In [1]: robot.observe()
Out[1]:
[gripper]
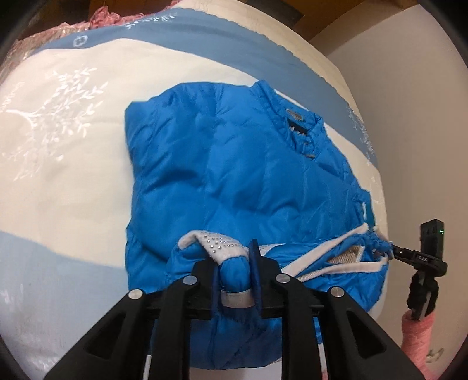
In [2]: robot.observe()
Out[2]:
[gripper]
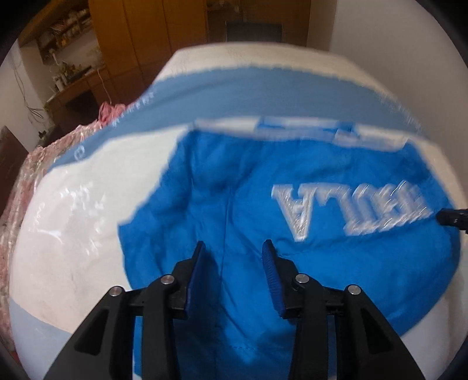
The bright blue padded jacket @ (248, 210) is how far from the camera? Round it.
16 centimetres

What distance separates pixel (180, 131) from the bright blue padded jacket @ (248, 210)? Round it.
19 centimetres

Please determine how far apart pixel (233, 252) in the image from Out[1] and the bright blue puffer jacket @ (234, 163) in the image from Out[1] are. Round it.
10 centimetres

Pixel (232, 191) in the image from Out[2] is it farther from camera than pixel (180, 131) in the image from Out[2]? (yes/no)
no

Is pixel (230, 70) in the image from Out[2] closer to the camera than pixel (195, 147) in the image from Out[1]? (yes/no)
no

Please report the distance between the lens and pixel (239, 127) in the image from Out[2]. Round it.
26 centimetres

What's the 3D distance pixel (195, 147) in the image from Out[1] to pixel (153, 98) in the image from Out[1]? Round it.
8 centimetres

